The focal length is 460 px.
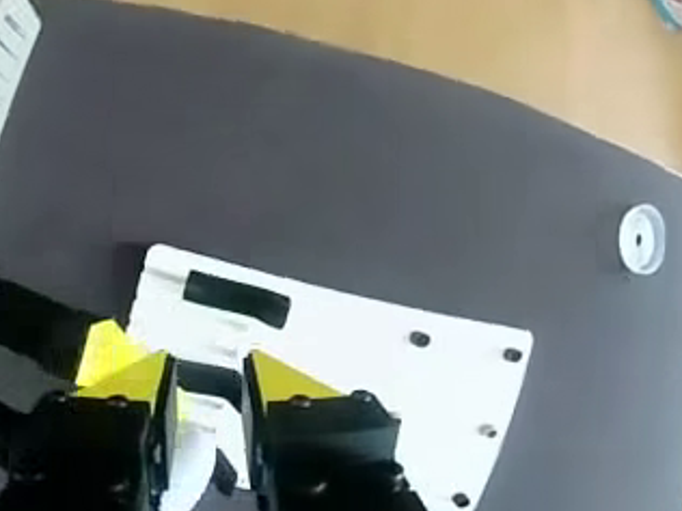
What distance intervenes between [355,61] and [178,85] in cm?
13.8

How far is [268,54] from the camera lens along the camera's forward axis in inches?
12.63

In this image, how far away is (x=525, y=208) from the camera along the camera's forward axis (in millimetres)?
347

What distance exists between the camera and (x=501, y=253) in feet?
1.121

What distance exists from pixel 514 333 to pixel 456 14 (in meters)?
1.139

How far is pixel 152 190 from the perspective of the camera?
11.94 inches

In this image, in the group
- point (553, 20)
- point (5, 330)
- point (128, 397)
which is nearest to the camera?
point (128, 397)

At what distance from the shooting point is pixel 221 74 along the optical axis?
12.39 inches

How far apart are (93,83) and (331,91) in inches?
7.36

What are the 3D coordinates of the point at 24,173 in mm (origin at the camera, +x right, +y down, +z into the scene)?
(-242, -59, 287)

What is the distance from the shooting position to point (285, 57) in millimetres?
323

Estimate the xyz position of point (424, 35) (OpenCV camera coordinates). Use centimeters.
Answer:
(25.8, -59.0, 115.2)

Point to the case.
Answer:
(188,453)

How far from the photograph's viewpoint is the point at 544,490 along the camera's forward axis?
34.3 centimetres

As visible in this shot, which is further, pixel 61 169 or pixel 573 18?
pixel 573 18

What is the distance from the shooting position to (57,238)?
291mm

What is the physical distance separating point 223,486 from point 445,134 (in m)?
0.296

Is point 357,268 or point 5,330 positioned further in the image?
point 357,268
